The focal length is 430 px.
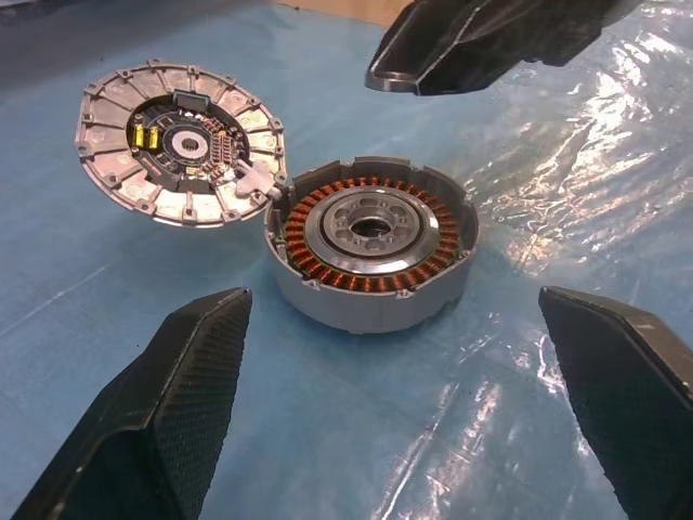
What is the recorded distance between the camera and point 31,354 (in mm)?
188

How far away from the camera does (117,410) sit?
6.1 centimetres

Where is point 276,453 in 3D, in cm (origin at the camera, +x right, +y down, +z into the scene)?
(-2.5, 6.8, 15.1)

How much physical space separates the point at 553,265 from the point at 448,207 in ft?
0.204

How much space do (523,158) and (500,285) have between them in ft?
0.369

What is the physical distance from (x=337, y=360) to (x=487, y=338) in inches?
2.53

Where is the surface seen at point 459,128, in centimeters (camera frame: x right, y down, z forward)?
(8.0, -9.4, 30.1)

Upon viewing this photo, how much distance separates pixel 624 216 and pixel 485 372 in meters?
0.132

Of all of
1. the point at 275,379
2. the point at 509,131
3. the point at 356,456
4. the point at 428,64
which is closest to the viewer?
the point at 428,64

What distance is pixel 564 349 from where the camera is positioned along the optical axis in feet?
0.293

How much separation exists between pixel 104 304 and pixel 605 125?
0.331m

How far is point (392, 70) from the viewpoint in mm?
136

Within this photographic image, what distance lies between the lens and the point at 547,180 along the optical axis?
0.254m

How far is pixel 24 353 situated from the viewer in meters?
0.188

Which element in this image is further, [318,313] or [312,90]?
[312,90]

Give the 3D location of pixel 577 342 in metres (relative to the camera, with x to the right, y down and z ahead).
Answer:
(0.046, 0.016, 0.085)

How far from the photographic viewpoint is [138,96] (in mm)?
191

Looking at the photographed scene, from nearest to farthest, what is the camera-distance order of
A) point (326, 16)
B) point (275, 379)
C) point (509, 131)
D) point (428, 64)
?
1. point (428, 64)
2. point (275, 379)
3. point (509, 131)
4. point (326, 16)

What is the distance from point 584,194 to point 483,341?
0.125 meters

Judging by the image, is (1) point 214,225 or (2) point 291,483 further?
(1) point 214,225

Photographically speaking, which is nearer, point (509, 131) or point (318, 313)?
point (318, 313)

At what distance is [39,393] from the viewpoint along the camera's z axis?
0.174m

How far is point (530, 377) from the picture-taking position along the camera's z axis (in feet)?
0.548
